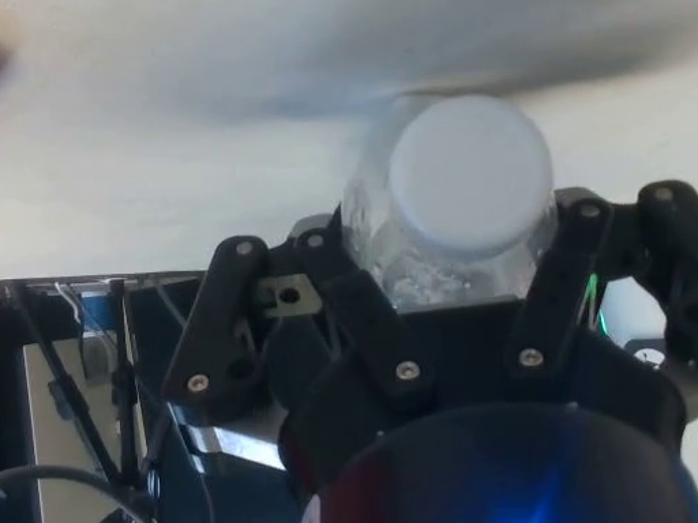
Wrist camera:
(1) Identify whichever of point column 262, row 143 and point column 109, row 214 lies farther from the camera.
Solution: Point column 109, row 214.
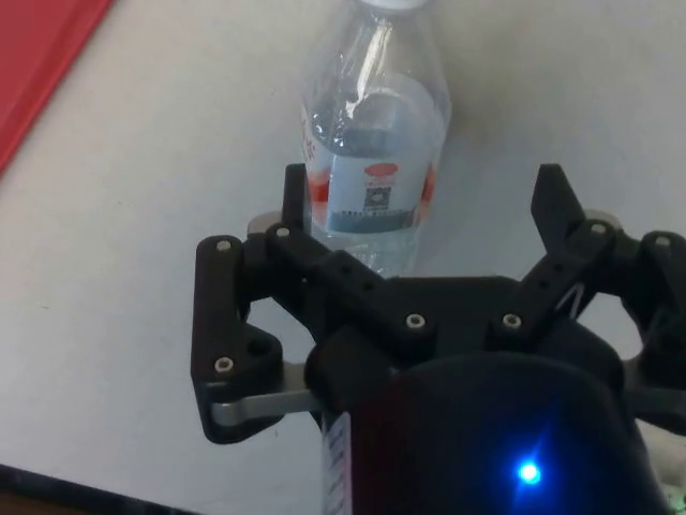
(2) Identify whichever of point column 58, row 351 and point column 476, row 195 lies farther from the camera.
Solution: Point column 58, row 351.
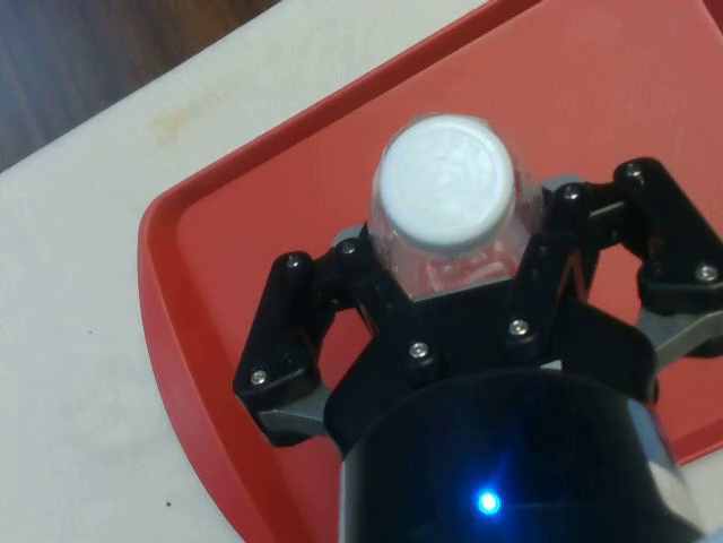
(3) Identify whichever of point column 453, row 207 and point column 334, row 112 lies farther from the camera.
Solution: Point column 334, row 112.
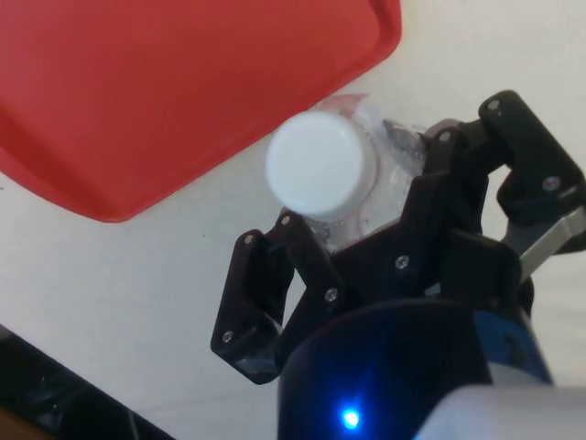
(4) Identify whichever of point column 0, row 302 and point column 97, row 60 lies farther from the camera.
Solution: Point column 0, row 302.
